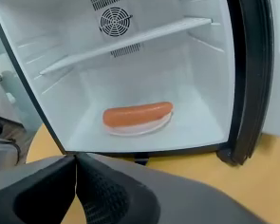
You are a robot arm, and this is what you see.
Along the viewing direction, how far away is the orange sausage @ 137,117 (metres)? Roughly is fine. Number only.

0.37

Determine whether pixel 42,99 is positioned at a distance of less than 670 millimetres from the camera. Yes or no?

yes

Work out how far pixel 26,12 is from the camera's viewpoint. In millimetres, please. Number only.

212

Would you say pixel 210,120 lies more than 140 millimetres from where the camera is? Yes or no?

yes

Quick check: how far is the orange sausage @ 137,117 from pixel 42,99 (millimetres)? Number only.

234

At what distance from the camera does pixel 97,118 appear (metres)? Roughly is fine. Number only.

0.45

